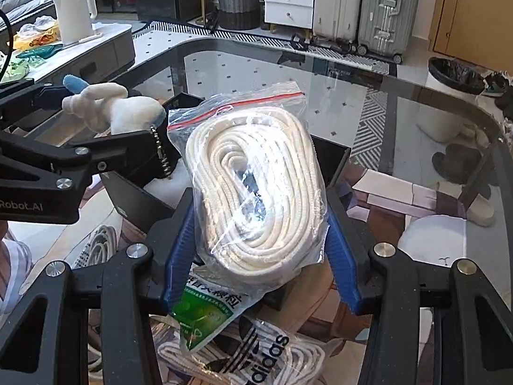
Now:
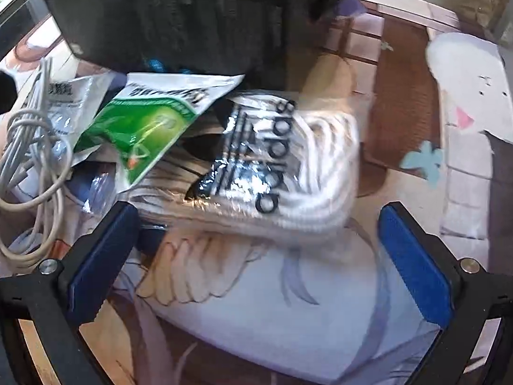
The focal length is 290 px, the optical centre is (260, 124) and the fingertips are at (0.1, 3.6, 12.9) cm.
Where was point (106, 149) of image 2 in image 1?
[169, 319]
